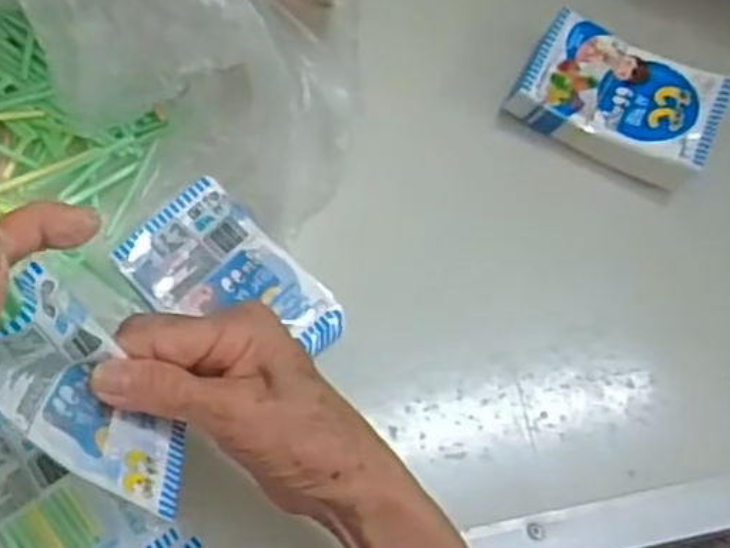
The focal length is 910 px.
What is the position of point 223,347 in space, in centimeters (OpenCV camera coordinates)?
(-5.5, 2.9, 35.0)

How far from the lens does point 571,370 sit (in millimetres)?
493

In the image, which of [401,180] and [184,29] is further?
[401,180]

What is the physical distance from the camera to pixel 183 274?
46.3cm

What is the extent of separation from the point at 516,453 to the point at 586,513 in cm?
4.1

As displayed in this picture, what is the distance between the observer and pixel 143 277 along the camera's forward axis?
46.0 centimetres

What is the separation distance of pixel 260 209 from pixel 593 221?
7.78 inches

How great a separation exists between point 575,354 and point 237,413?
0.225 meters

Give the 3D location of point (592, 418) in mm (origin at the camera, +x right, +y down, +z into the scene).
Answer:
(112, 72, 476)

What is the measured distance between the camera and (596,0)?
64.1 centimetres

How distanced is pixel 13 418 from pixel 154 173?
20.4cm

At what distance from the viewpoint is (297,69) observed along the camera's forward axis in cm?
44.8

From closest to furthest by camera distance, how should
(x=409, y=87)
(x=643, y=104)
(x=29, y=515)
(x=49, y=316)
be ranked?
(x=49, y=316)
(x=29, y=515)
(x=643, y=104)
(x=409, y=87)

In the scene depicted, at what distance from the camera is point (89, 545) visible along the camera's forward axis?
0.392 meters

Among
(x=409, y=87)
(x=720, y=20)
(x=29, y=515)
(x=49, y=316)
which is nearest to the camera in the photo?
(x=49, y=316)

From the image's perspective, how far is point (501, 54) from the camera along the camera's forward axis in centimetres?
67.1

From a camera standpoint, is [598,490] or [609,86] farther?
[609,86]

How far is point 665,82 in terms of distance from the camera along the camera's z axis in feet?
1.778

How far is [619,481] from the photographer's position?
46.1cm

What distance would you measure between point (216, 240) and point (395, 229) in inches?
7.46

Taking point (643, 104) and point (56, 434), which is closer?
point (56, 434)

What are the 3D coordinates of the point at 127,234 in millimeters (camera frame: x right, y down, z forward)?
(-126, -21, 472)

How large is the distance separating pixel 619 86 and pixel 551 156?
5.2cm
